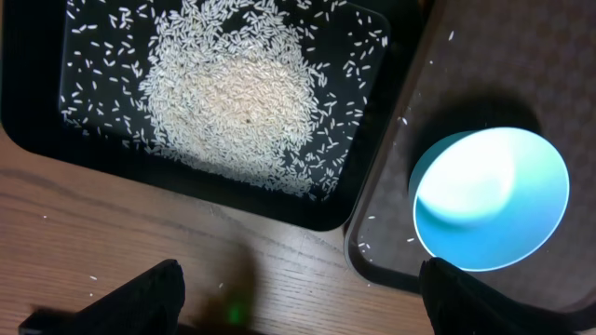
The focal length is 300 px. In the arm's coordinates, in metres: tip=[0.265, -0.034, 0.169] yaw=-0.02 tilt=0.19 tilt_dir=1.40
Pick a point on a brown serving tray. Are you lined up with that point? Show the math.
Brown serving tray: pixel (507, 74)
Going straight down, the gripper lands at: (293, 152)
Offset right in the image: about 0.179 m
Offset up in the image: about 0.069 m
Image right, in the arm's axes = (cos(yaw), sin(yaw)) = (cos(-0.02), sin(-0.02)) = (1.000, -0.020)
Image up, in the arm's axes = (-sin(yaw), cos(yaw)) = (0.020, 1.000)
Move = offset right * image right + offset up * image up = 0.179 * (1.000, -0.020) + 0.069 * (0.020, 1.000) = (0.180, 0.065) m
New position = tip + move = (0.265, -0.034) + (0.180, 0.065) = (0.445, 0.031) m
Length of the move = sqrt(0.180^2 + 0.065^2) = 0.191 m
Lined up (within 0.02 m)? 0.191 >= 0.02, so no
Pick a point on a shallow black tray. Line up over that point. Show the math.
Shallow black tray: pixel (35, 129)
Going straight down, the gripper lands at: (293, 152)
Offset right in the image: about -0.207 m
Offset up in the image: about 0.021 m
Image right, in the arm's axes = (cos(yaw), sin(yaw)) = (cos(-0.02), sin(-0.02)) = (1.000, -0.020)
Image up, in the arm's axes = (-sin(yaw), cos(yaw)) = (0.020, 1.000)
Move = offset right * image right + offset up * image up = -0.207 * (1.000, -0.020) + 0.021 * (0.020, 1.000) = (-0.207, 0.025) m
New position = tip + move = (0.265, -0.034) + (-0.207, 0.025) = (0.058, -0.009) m
Length of the move = sqrt((-0.207)^2 + 0.025^2) = 0.209 m
Lined up already (within 0.02 m)? 0.209 >= 0.02, so no
